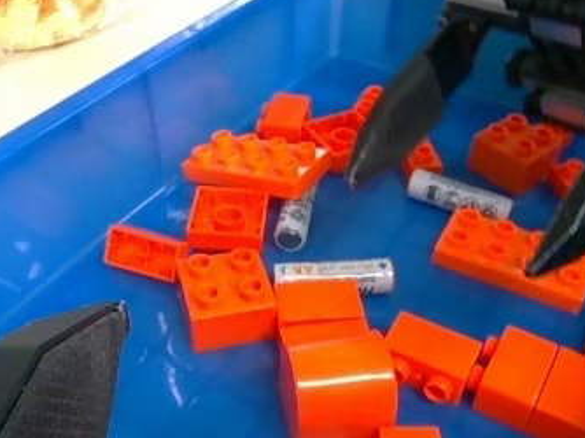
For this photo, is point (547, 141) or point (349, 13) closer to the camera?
I'd say point (547, 141).

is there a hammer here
No.

